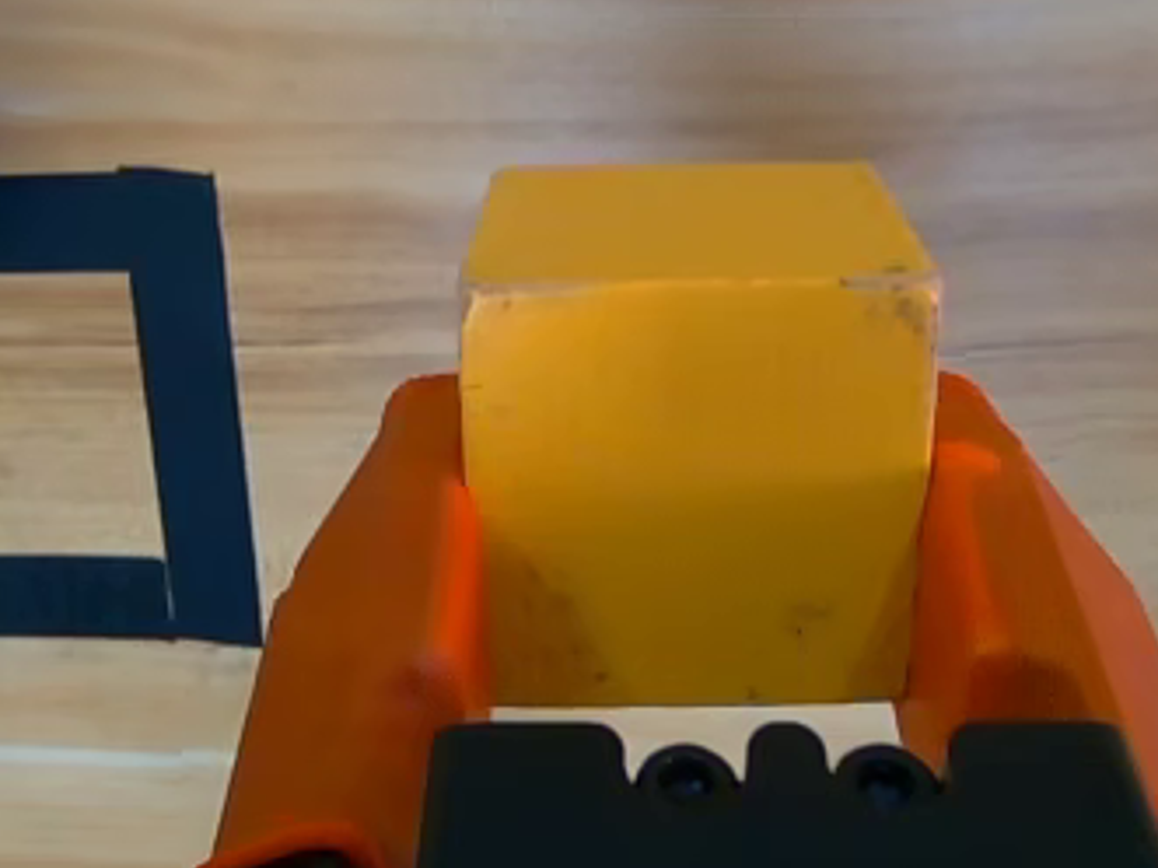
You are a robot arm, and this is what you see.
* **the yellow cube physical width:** 4.1 centimeters.
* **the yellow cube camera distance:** 11.8 centimeters.
